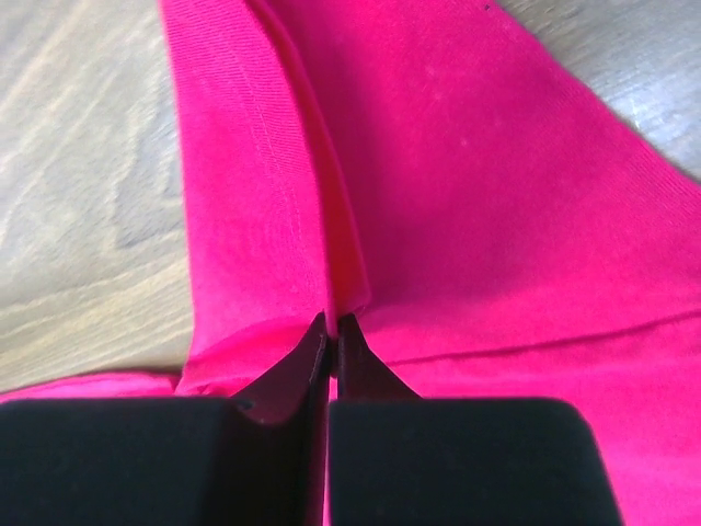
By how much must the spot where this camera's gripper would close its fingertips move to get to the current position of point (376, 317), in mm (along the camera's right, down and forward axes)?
(14, -1, 4)

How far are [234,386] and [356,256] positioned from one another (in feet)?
0.303

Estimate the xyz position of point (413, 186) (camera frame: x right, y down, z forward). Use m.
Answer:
(0.017, -0.023, 0.124)

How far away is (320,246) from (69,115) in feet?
0.315

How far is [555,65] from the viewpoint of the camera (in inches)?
3.82

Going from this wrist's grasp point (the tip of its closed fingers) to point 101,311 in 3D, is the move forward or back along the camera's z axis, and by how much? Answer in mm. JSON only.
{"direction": "forward", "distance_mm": 54}

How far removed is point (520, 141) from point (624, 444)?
118 millimetres

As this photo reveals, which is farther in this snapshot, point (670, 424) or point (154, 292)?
point (154, 292)

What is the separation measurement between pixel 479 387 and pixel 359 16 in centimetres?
12.5

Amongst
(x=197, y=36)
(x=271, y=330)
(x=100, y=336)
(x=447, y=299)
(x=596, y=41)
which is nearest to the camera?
(x=596, y=41)

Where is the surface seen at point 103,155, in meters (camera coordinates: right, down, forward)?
(-0.087, -0.038, 0.149)

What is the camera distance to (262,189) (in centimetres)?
13.8

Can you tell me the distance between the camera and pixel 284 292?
0.159m

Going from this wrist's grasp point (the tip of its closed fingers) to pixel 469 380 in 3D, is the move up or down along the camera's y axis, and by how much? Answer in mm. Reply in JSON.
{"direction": "down", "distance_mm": 22}

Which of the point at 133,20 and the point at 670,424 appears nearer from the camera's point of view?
the point at 133,20

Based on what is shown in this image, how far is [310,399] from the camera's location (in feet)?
0.259

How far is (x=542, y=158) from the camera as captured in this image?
11.0 centimetres

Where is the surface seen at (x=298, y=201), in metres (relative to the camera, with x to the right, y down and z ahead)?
(-0.017, -0.020, 0.134)

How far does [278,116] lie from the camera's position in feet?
0.395

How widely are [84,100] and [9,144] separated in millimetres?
46

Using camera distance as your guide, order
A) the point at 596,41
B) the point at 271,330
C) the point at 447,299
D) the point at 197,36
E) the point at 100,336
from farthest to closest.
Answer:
the point at 100,336 → the point at 271,330 → the point at 447,299 → the point at 197,36 → the point at 596,41

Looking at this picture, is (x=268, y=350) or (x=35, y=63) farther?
(x=268, y=350)

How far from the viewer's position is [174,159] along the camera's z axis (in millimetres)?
142

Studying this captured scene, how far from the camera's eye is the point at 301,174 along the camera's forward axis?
0.420 feet

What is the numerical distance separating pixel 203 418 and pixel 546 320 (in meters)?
0.127

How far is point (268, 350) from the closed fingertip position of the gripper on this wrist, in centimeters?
4.3

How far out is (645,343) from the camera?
0.417 ft
